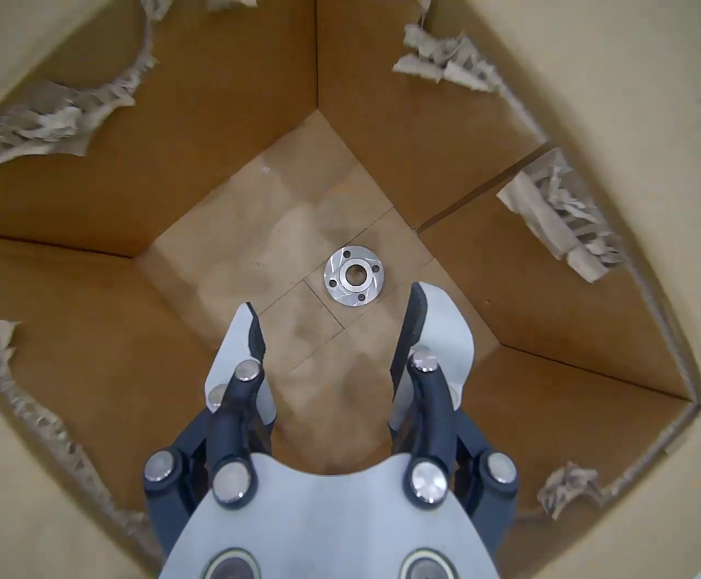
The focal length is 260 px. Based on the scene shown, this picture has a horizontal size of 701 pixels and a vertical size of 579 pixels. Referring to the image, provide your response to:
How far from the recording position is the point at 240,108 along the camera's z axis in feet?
0.586

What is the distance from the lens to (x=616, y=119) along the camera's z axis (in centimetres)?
9.0

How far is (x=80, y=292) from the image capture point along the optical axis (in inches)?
6.62

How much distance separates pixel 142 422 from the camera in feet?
0.494

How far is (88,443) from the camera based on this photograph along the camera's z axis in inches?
4.65

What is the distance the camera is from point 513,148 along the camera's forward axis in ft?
0.368

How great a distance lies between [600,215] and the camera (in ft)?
0.324

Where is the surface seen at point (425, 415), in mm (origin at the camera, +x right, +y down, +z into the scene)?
(22, 32, 74)

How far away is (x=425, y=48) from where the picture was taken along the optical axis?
10.9 cm

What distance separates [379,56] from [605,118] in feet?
0.376

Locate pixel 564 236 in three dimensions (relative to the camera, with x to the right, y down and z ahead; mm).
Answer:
(96, -27, 111)

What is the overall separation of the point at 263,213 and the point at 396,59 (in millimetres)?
167

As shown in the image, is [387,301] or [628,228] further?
[387,301]

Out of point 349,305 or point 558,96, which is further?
point 349,305

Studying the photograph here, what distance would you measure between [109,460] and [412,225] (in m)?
0.262
